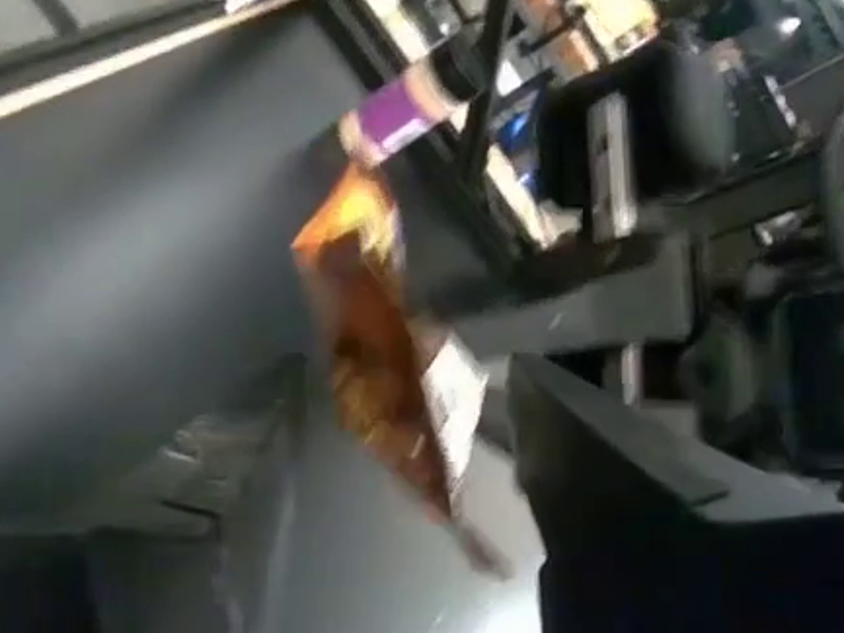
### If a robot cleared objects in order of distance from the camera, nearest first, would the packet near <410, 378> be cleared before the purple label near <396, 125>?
Yes

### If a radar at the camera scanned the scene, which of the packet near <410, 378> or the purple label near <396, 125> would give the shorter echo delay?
The packet

